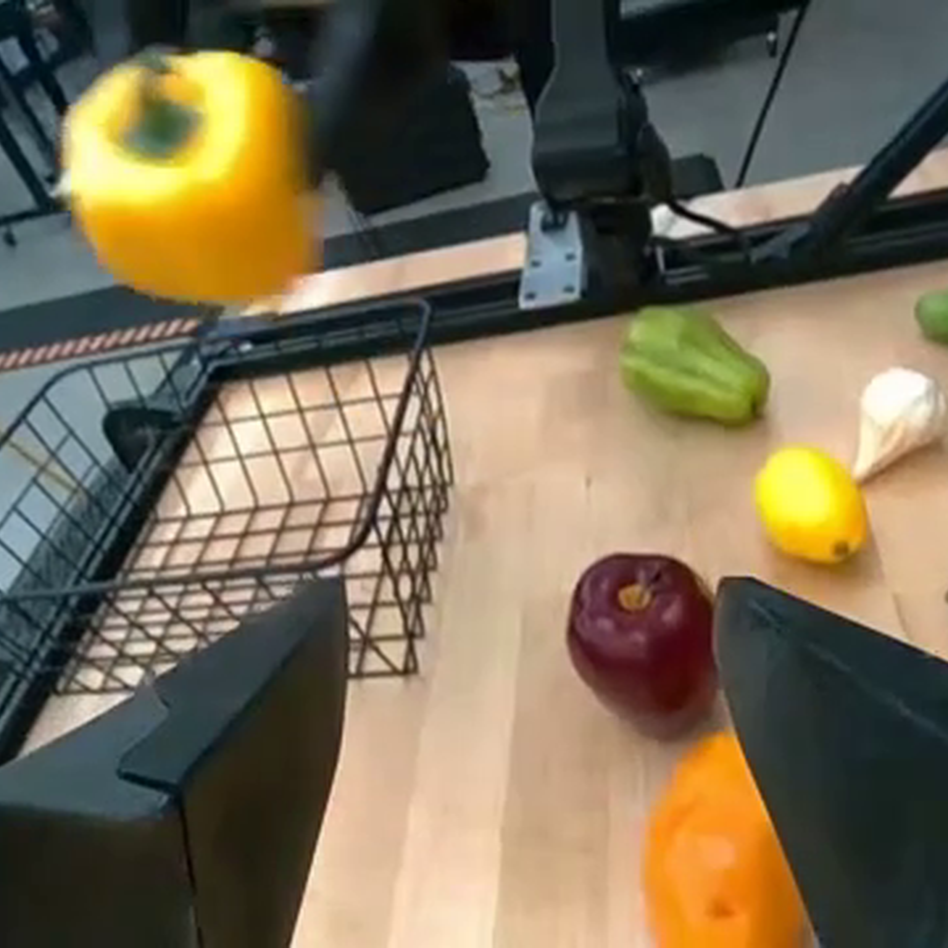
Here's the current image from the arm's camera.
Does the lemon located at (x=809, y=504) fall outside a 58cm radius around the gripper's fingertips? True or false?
false

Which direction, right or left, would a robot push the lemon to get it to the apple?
left

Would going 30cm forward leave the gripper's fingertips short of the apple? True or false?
false

